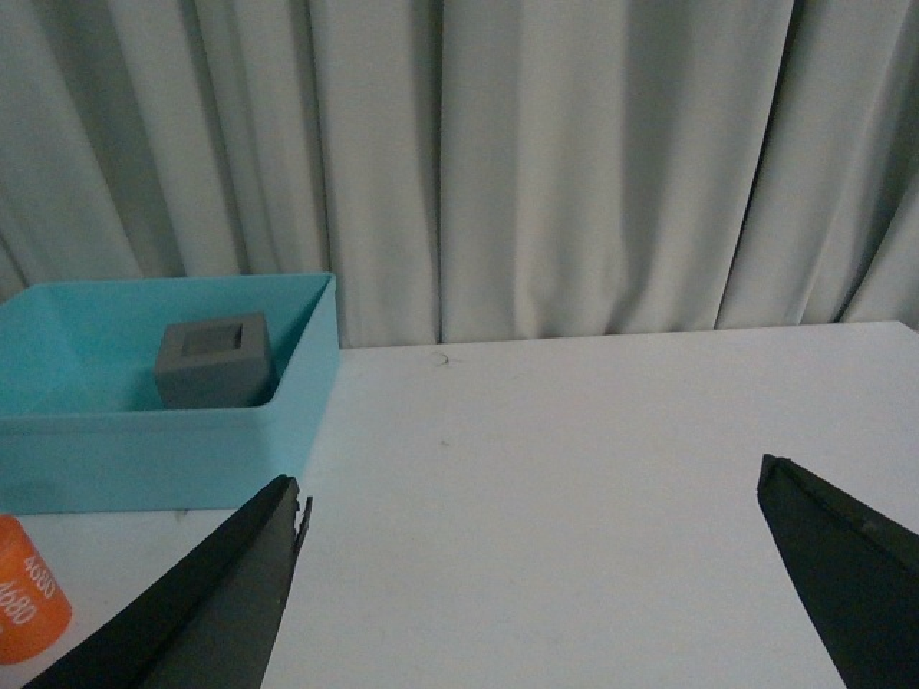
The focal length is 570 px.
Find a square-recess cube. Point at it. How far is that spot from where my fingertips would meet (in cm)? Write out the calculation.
Where the fingertips would meet: at (504, 479), depth: about 10.0 cm
Square-recess cube: at (216, 362), depth: about 47.9 cm
Ahead = object depth - fingertip depth = 47.9 - 10.0 = 37.9 cm
Right of the fingertips: about -21.3 cm
Down from the fingertips: about -1.3 cm
Total distance = sqrt(ahead^2 + right^2 + down^2) = sqrt(37.9^2 + (-21.3)^2 + (-1.3)^2) = 43.5 cm
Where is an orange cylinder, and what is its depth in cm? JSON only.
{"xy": [36, 613], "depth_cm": 34.5}
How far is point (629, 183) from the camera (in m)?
0.57
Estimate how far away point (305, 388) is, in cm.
47.9
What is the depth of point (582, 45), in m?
0.49
